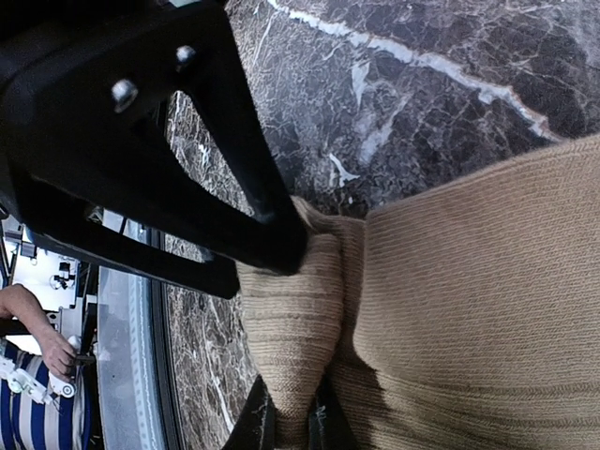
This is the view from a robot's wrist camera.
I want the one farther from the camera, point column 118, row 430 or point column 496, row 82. point column 118, row 430
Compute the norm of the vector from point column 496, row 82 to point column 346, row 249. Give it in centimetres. 6
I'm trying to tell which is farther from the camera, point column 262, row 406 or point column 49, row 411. point column 49, row 411
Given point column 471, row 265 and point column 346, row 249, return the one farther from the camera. point column 346, row 249
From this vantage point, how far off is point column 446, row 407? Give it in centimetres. 6
